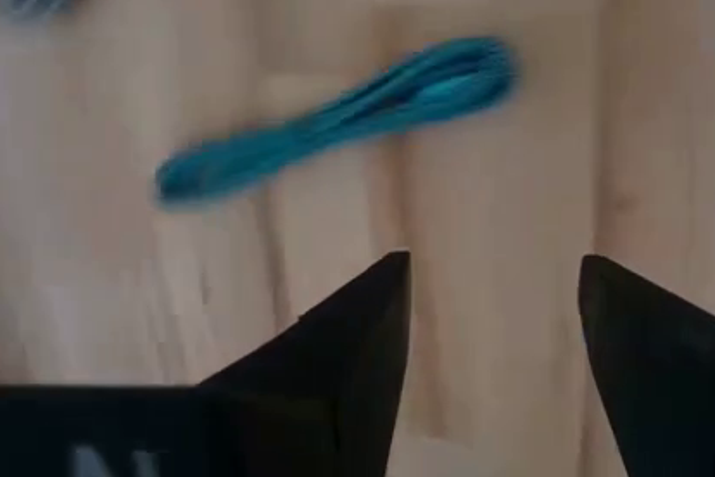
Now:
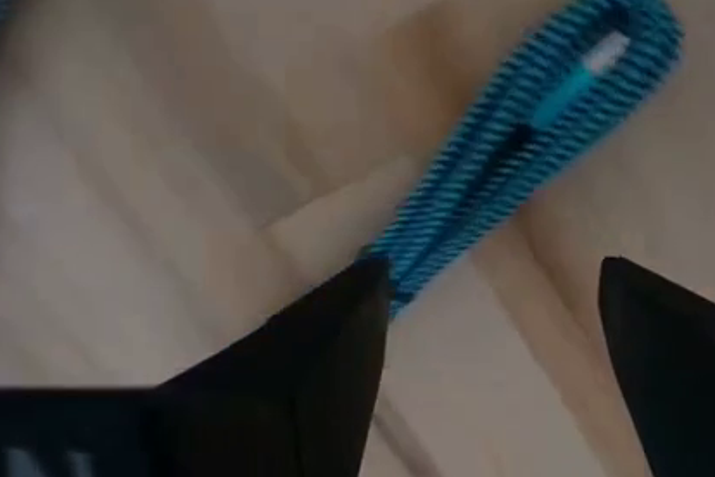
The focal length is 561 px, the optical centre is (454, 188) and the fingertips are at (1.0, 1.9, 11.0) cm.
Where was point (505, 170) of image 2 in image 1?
[394, 112]
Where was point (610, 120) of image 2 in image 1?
[455, 111]
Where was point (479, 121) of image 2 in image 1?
[391, 80]
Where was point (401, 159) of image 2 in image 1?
[345, 77]
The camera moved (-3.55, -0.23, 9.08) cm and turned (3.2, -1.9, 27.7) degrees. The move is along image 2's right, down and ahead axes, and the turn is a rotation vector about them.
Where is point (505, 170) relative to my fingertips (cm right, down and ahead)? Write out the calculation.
Match in image 1: (394, 112)
Lens distortion: small
With the camera's turn undone = (394, 112) rotated by (-3.2, 1.9, -27.7) degrees = (391, 175)
Shift in x = 391 - 505 = -114 px
Pixels from centre = 391 - 454 = -63 px
Depth = (focal length × move right - pixels from centre × move ahead) / shift = (561 × (-3.55) - (-63) × 9.08) / (-114) = (-1991.55 - (-572.04)) / (-114) = -1419.51 / (-114) = 12.5 cm
Right of the camera = (x - centre x) × depth / focal length = (505 - 454) × 12.5 / 561 = 1.1 cm
Down from the camera = (y - centre y) × depth / focal length = (170 - 188) × 12.5 / 561 = -0.4 cm
Offset = (right, down, depth) - fingertips = (1.1, -0.4, 12.5) - (1.0, 1.9, 11.0) = (0.1, -2.3, 1.5) cm
Between the fingers? no
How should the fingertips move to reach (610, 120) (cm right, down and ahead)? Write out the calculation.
Match in image 1: (455, 111)
Lens distortion: small
With the camera's turn undone = (455, 111) rotated by (-3.2, 1.9, -27.7) degrees = (445, 145)
Shift in x = 445 - 610 = -165 px
Pixels from centre = 445 - 454 = -9 px
Depth = (focal length × move right - pixels from centre × move ahead) / shift = (561 × (-3.55) - (-9) × 9.08) / (-165) = (-1991.55 - (-81.72)) / (-165) = -1909.83 / (-165) = 11.6 cm
Right of the camera = (x - centre x) × depth / focal length = (610 - 454) × 11.6 / 561 = 3.2 cm
Down from the camera = (y - centre y) × depth / focal length = (120 - 188) × 11.6 / 561 = -1.4 cm
Offset = (right, down, depth) - fingertips = (3.2, -1.4, 11.6) - (1.0, 1.9, 11.0) = (2.2, -3.3, 0.6) cm
Between the fingers? no
